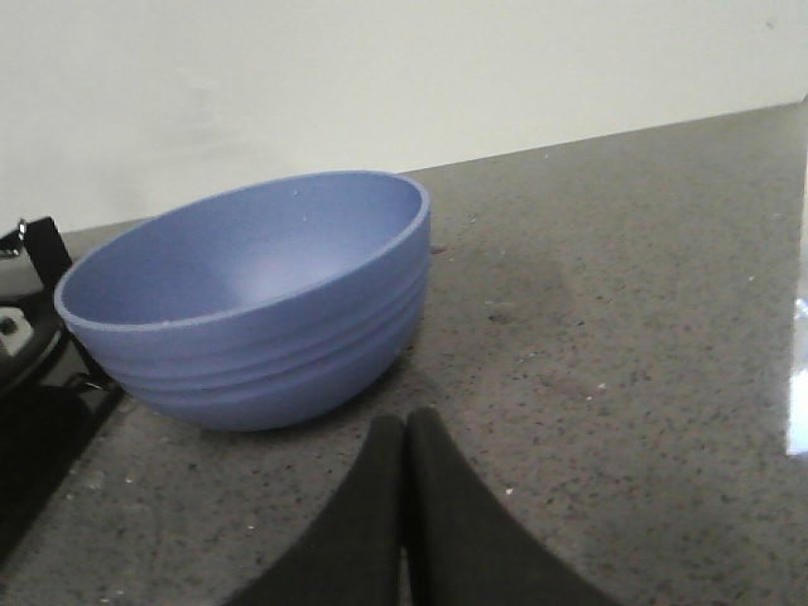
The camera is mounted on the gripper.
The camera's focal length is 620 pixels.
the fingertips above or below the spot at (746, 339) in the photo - below
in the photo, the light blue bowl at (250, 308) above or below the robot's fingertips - above
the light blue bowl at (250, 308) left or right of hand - left
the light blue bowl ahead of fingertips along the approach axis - 7.3cm
